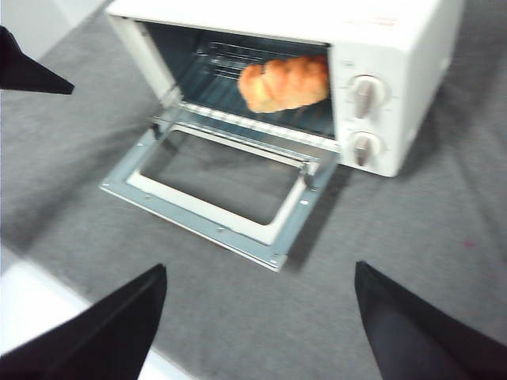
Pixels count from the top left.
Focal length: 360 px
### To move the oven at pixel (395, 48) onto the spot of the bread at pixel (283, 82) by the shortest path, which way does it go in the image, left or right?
Left.

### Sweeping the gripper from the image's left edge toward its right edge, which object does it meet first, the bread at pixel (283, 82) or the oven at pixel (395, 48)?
The bread.

